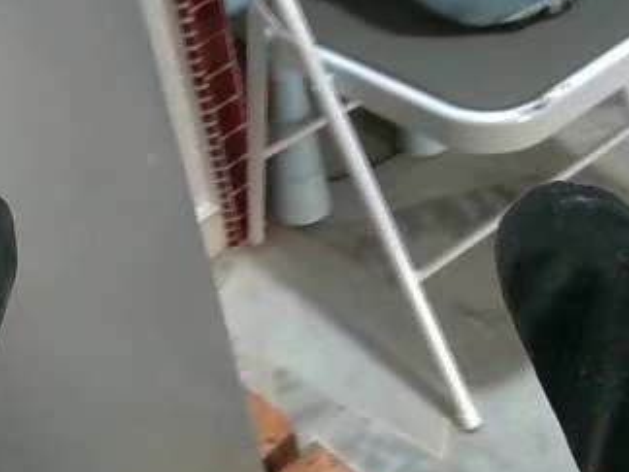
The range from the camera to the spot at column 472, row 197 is 117.1 cm.
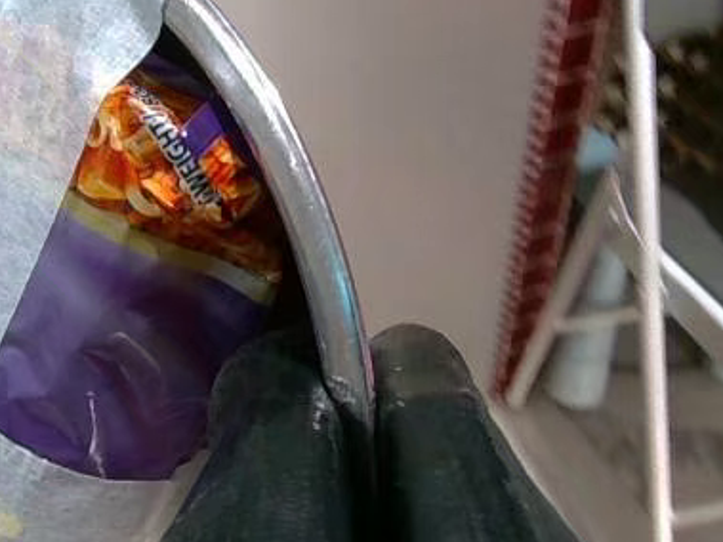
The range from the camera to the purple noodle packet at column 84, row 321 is 10.0 cm.
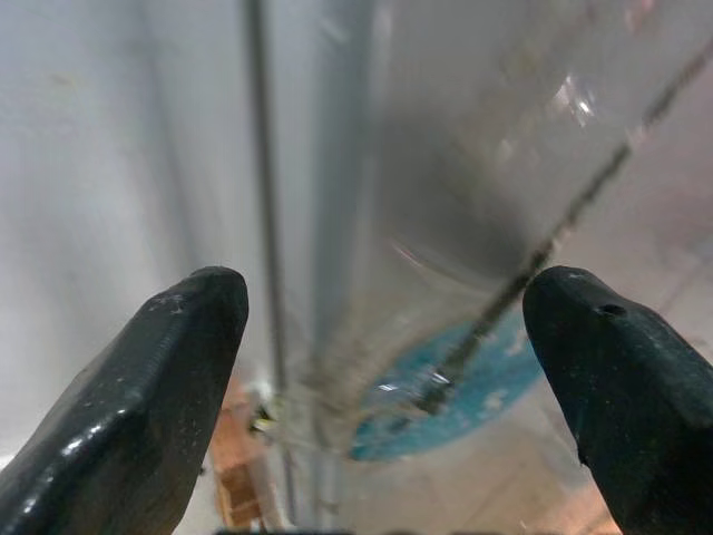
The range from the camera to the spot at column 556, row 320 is 8.8 cm.
